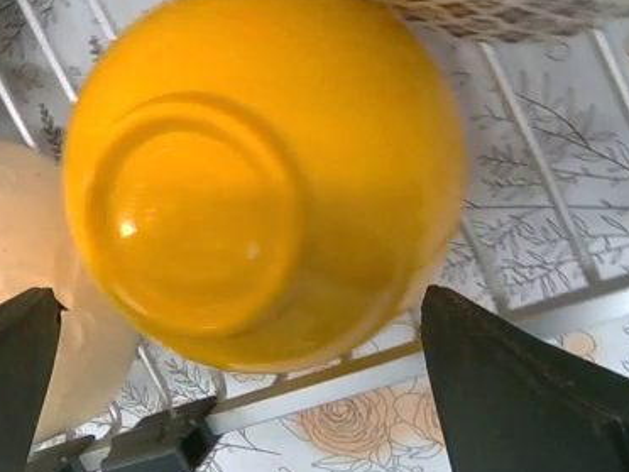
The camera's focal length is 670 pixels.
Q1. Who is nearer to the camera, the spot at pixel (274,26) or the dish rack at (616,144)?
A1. The spot at pixel (274,26)

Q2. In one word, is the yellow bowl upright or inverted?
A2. Inverted

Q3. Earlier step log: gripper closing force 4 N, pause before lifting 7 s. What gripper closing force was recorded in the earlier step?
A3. The recorded gripper closing force was 4 N.

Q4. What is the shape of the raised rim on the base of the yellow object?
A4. The raised rim is circular.

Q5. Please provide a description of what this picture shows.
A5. The picture shows a glossy yellow bowl resting upside down on a wire rack above a surface with a floral and leaf pattern, with dark gripper fingers at the lower edges.

